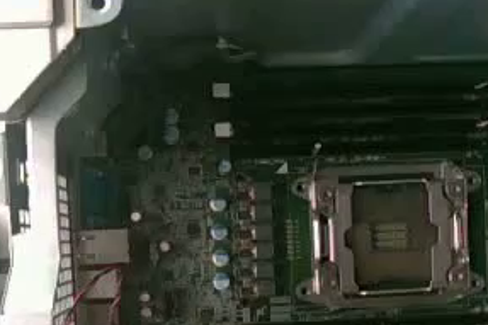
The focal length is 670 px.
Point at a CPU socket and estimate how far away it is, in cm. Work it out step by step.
Pixel: (390, 223)
Edges: (312, 239), (467, 231)
Span in the image = √((467 − 312)² + (239 − 231)²) = 155 px
Actual span ≈ 8.3 cm
Depth = focal length × actual span ÷ span in the image = 670 × 8.3 ÷ 155 = 35.9 cm
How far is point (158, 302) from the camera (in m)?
0.357
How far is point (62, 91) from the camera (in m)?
0.220
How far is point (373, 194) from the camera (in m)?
0.359
